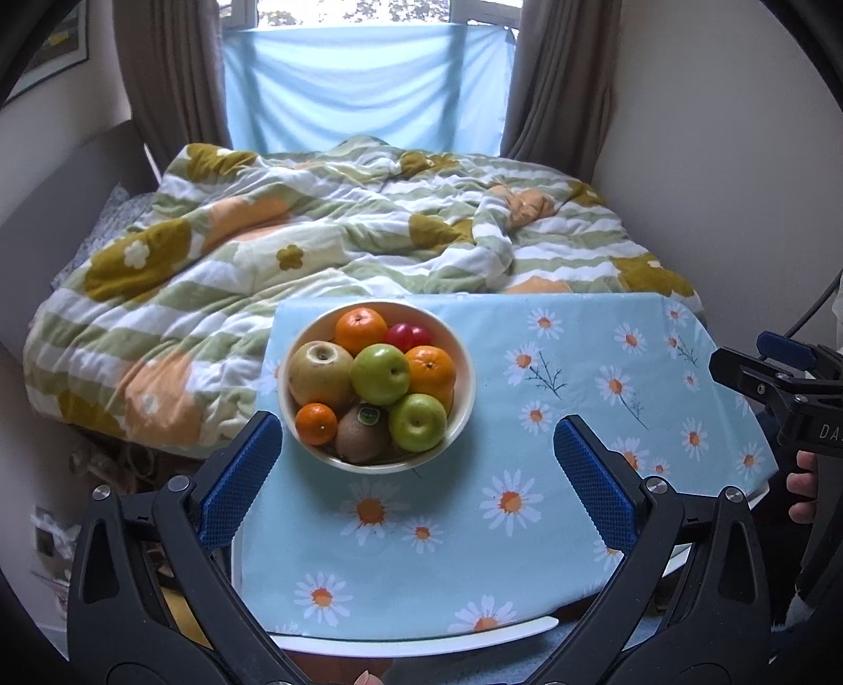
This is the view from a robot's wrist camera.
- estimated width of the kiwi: 4.6 centimetres
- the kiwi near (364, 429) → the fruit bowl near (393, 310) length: 15.5 centimetres
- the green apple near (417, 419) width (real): 4.8 centimetres
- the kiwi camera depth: 26.7 centimetres
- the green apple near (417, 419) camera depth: 26.4 centimetres
